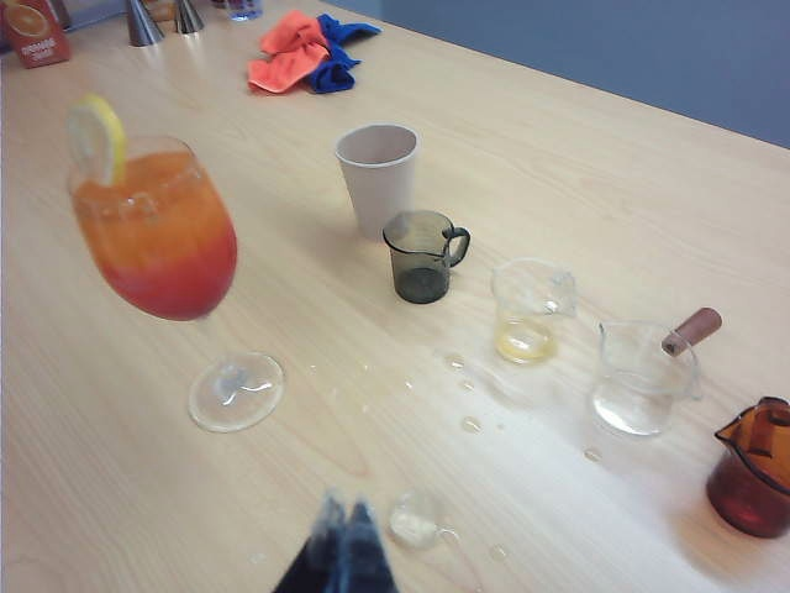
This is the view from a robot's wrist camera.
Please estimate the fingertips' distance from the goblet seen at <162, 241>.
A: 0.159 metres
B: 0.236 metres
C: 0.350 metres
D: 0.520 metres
B
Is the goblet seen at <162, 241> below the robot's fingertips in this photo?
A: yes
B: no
B
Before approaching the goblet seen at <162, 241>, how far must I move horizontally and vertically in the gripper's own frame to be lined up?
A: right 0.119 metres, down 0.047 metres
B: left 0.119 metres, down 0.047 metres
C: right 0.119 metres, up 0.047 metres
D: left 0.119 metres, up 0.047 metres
B
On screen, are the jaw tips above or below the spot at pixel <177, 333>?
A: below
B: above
A
